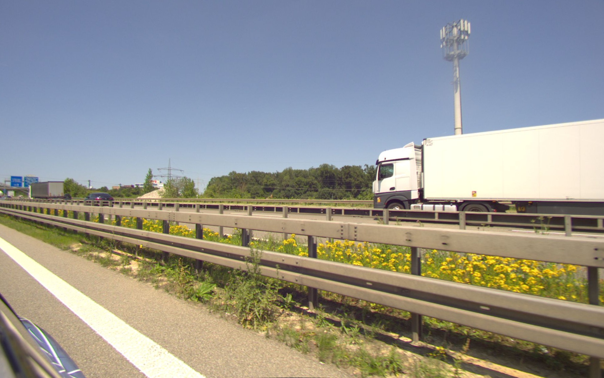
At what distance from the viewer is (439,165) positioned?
48.5ft

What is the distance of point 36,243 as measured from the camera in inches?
394

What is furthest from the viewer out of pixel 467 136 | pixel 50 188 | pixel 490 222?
pixel 50 188

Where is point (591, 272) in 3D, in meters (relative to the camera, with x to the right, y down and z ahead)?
(2.08, 0.58, 2.21)

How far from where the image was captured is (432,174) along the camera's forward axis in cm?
1498

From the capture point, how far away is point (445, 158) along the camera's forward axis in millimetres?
14598

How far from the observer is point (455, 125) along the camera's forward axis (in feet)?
198

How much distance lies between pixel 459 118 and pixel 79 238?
64.5 m

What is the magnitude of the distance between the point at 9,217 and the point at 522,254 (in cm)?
2571

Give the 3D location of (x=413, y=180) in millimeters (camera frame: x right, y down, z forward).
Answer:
(5764, -349, 15588)

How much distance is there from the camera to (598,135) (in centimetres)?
1114

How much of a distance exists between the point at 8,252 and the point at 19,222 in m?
8.88

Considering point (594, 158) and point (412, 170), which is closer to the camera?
point (594, 158)

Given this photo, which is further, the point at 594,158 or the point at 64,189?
the point at 64,189

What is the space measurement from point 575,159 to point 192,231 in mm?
14007

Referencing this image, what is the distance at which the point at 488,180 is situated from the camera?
44.3ft

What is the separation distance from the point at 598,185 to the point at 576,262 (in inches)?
493

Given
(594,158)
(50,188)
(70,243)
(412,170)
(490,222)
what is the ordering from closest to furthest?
1. (490,222)
2. (70,243)
3. (594,158)
4. (412,170)
5. (50,188)

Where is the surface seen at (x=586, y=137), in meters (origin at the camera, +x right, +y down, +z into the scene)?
(10.45, -1.78, 11.34)

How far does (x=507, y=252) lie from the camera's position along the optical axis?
2.46 metres

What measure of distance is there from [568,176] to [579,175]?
304 millimetres

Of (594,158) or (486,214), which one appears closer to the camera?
(486,214)

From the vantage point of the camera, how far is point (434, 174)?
586 inches
